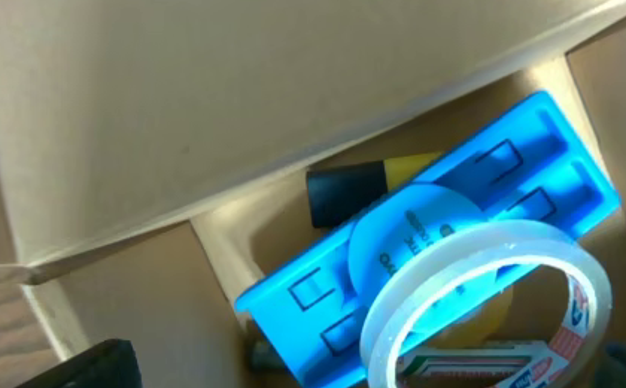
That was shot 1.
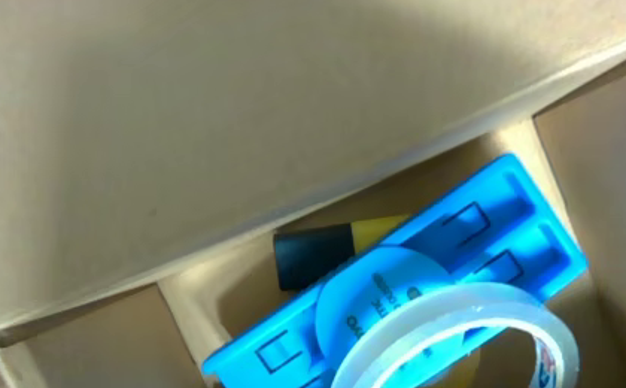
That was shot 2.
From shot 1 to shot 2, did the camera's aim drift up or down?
up
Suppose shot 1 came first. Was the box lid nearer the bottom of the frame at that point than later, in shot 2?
no
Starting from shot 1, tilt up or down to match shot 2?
up
